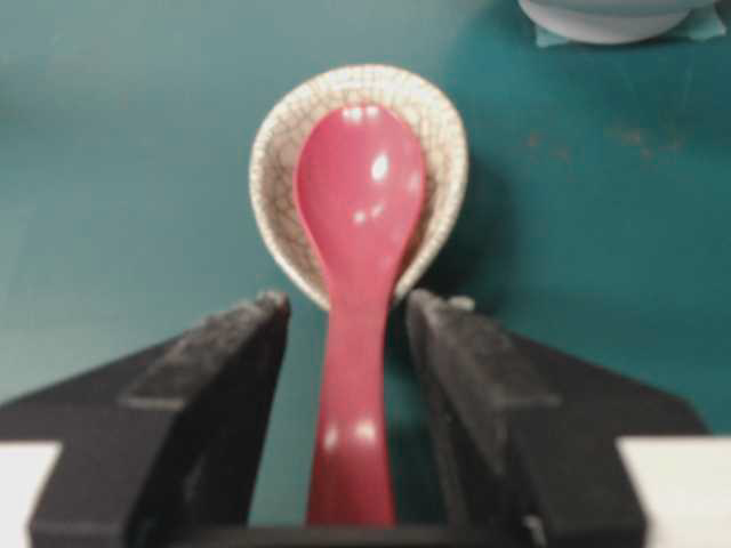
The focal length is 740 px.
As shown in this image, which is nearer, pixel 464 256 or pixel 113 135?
pixel 464 256

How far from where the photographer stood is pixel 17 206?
257 mm

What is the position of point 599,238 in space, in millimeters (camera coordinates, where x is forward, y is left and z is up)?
(222, -71, 14)

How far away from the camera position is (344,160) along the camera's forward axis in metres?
0.217

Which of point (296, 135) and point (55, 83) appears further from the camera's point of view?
point (55, 83)

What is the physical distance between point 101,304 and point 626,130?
17.8 cm

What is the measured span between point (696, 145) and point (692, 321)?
0.068m

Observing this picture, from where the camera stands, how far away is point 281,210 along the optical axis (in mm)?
211

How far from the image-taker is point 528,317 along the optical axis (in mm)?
209

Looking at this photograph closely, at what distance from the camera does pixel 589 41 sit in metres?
0.264

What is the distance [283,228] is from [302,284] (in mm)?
21

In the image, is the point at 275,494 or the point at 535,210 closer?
the point at 275,494

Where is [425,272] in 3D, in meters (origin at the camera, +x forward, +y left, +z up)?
(0.222, -0.019, 0.004)

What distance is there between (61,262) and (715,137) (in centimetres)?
21.5

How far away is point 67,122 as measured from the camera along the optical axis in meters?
0.280

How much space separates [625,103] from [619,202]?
4.5cm

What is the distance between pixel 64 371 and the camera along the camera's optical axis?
0.705ft

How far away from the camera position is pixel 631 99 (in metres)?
0.254

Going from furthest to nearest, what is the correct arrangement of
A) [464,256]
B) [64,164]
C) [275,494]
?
[64,164]
[464,256]
[275,494]

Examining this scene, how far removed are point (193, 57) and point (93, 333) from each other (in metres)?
0.128

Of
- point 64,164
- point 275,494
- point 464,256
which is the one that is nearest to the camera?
point 275,494

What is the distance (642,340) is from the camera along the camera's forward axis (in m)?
0.200

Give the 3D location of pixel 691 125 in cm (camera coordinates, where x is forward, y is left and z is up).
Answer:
(24.4, -10.9, 5.3)
